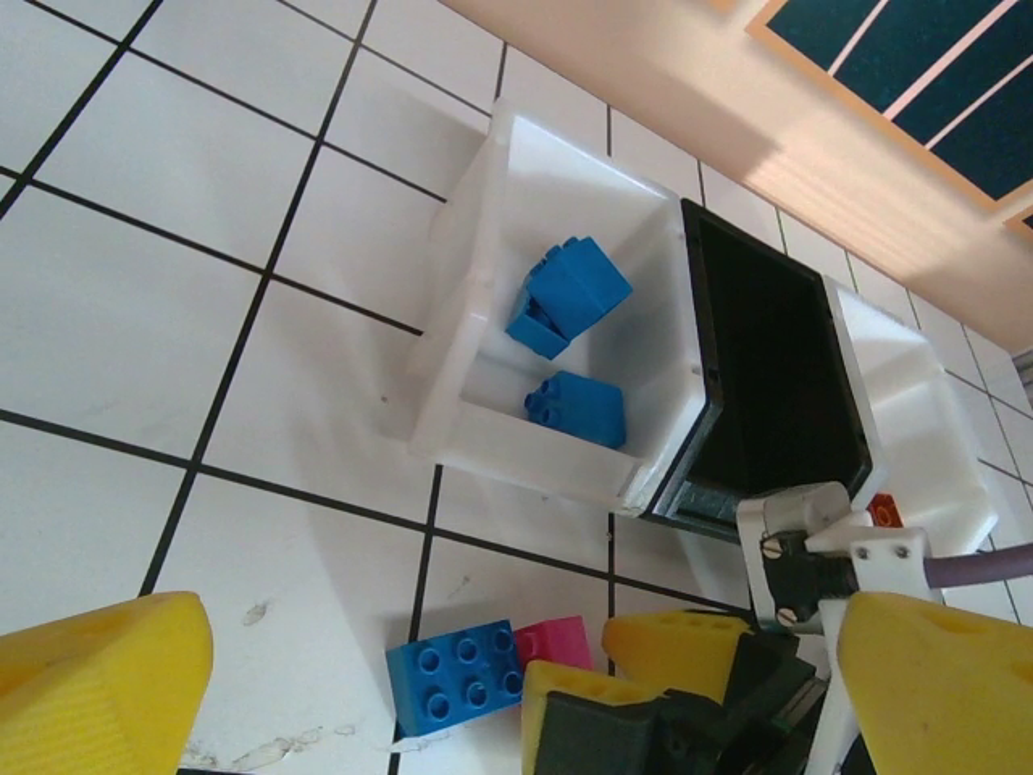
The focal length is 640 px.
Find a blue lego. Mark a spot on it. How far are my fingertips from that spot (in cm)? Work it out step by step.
Where the fingertips would meet: pixel (523, 623), depth ≈ 9.4 cm
Blue lego: pixel (460, 677), depth ≈ 24.0 cm
Ahead = object depth - fingertip depth = 24.0 - 9.4 = 14.6 cm
Right of the fingertips ≈ -2.1 cm
Down from the fingertips ≈ 7.4 cm
Total distance = √(ahead² + right² + down²) = √(14.6² + (-2.1)² + 7.4²) = 16.5 cm
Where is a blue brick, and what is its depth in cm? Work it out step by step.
Position in the image: (575, 283)
Edge pixels: (549, 252), (601, 318)
Size in pixels = √((601 - 549)² + (318 - 252)²) = 84 px
Real size ≈ 4.3 cm
Distance from the camera = focal length × real size / size in pixels = 640 × 4.3 / 84 = 32.8 cm
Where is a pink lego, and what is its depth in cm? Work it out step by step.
Position in the image: (557, 641)
Edge pixels: (517, 643), (588, 643)
Size in pixels = 588 - 517 = 71 px
Real size ≈ 2.9 cm
Distance from the camera = focal length × real size / size in pixels = 640 × 2.9 / 71 = 26.1 cm
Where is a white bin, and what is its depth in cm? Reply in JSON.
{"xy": [533, 192], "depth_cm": 36.0}
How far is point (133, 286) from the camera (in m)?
0.264
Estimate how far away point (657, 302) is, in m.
0.338
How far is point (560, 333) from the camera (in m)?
0.344
